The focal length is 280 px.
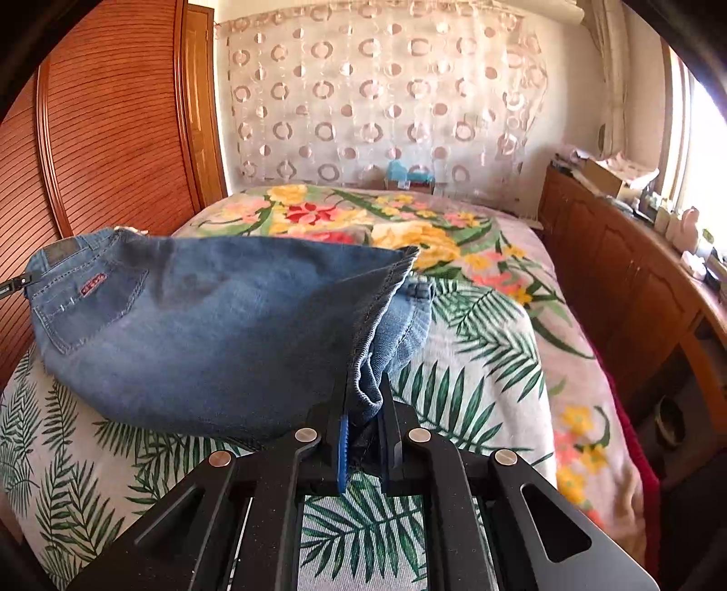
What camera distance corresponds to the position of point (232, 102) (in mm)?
1507

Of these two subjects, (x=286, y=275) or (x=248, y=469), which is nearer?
(x=248, y=469)

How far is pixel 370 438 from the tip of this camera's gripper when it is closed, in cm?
3.8

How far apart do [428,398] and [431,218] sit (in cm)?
96.4

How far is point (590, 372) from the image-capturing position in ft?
1.602

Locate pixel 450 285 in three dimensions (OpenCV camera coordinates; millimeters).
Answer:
(98, -29, 300)

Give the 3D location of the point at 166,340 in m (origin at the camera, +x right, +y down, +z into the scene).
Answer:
(-0.157, 0.022, 0.187)

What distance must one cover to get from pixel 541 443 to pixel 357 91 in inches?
77.30

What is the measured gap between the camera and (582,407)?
16.77 inches

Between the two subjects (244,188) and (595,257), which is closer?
(595,257)

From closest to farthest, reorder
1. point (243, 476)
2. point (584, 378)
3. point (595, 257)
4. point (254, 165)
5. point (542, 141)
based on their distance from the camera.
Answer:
point (243, 476) < point (584, 378) < point (595, 257) < point (542, 141) < point (254, 165)

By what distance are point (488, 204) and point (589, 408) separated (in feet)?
5.335

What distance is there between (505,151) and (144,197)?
6.483 feet

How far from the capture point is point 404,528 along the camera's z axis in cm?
13.0

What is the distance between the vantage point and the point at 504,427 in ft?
0.576

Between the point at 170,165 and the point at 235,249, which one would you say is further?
the point at 170,165

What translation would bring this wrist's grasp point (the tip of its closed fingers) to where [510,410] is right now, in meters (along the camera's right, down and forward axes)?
(0.112, 0.038, 0.056)

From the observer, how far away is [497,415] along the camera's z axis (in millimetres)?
183

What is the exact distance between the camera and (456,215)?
107.2 cm

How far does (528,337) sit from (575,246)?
4.705ft

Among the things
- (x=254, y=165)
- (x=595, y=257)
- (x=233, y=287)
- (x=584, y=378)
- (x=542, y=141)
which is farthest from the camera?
(x=254, y=165)

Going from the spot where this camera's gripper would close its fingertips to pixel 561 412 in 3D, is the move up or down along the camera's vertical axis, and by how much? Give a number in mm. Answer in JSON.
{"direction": "down", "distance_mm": 160}

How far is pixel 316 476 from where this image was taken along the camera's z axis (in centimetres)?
6.3

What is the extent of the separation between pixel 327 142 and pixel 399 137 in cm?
48.9

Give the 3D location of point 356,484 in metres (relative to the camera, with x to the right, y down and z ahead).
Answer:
(-0.004, 0.106, 0.151)

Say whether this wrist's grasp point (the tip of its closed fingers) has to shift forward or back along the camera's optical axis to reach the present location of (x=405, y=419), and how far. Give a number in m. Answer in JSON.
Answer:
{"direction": "back", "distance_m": 0.044}

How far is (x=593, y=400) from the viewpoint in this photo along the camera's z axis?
434 mm
